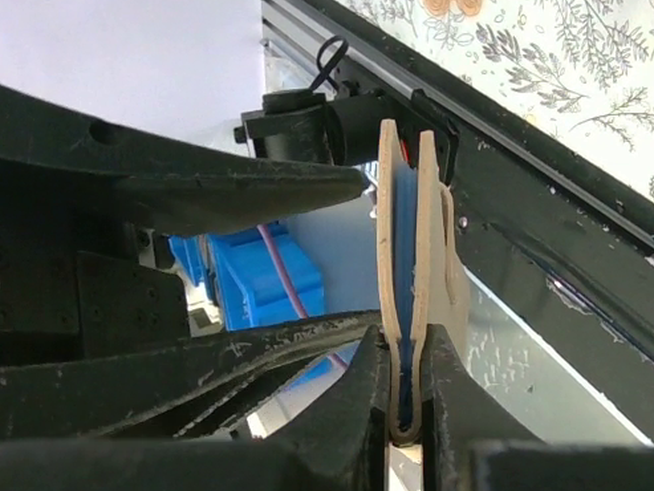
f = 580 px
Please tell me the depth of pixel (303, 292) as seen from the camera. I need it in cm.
82.6 centimetres.
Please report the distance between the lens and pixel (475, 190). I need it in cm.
46.3 centimetres.
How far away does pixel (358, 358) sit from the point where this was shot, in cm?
11.5 centimetres.
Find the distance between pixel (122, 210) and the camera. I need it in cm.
18.1 centimetres.
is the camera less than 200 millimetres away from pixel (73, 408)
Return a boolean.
True
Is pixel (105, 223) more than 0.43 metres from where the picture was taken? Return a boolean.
False
